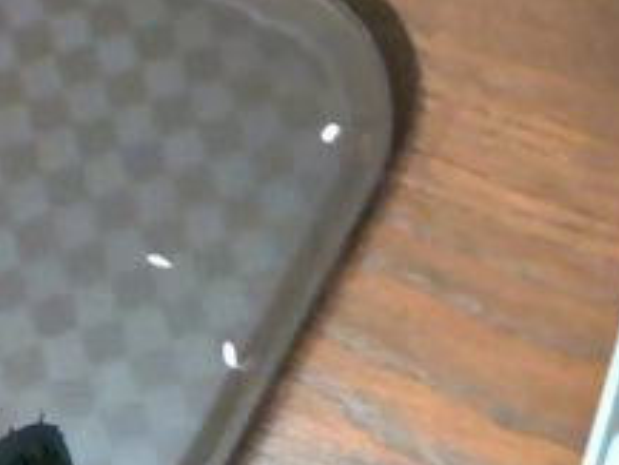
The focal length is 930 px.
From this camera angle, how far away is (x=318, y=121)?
11.60 inches

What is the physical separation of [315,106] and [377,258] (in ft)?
0.169

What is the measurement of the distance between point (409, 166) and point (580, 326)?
2.84 inches

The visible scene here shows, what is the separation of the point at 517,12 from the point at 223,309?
13.0 centimetres

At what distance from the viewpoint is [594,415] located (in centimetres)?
26.6

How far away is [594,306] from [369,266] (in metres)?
0.070

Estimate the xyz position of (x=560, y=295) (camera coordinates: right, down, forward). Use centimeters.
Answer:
(7.6, 1.9, 27.4)

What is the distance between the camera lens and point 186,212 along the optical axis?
0.984 feet

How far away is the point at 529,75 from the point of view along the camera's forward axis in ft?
0.934

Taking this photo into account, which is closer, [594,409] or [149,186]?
[594,409]

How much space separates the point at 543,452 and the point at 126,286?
13.5 cm

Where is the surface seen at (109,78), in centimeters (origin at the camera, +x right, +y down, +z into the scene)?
(-6.1, -4.9, 31.1)

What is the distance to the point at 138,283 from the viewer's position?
30.0 centimetres

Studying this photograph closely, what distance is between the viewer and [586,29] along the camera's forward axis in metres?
0.283

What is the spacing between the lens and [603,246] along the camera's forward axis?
0.273 metres

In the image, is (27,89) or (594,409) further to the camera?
(27,89)

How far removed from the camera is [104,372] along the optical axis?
11.75 inches

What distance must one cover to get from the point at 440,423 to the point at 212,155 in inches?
4.26

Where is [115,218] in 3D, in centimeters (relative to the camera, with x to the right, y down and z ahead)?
(-5.7, -0.5, 30.5)

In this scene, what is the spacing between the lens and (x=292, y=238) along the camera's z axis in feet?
0.957
